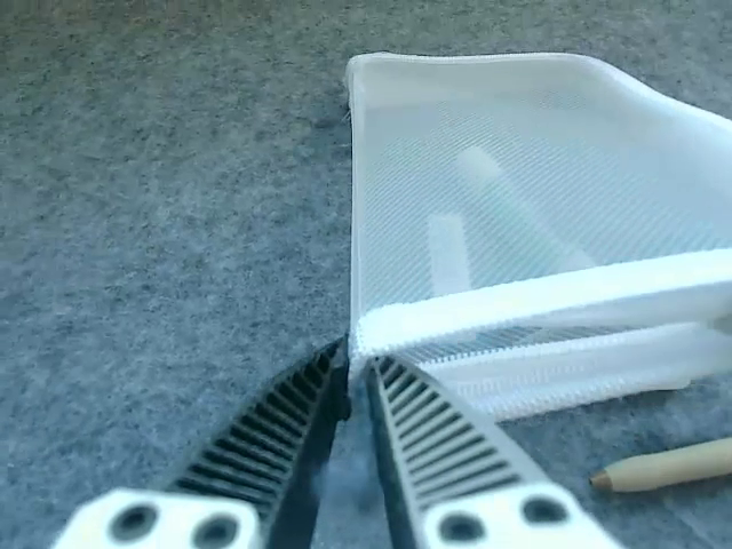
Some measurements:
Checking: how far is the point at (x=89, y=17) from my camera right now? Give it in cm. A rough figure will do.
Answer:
36
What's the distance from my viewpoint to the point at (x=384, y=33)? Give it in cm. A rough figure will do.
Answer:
34
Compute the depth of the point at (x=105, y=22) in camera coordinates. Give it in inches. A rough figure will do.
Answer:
14
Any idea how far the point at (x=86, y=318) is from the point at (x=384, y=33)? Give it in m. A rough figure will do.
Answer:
0.25
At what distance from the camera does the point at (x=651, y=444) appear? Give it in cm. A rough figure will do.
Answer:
19
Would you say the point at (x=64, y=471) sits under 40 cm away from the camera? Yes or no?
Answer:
yes
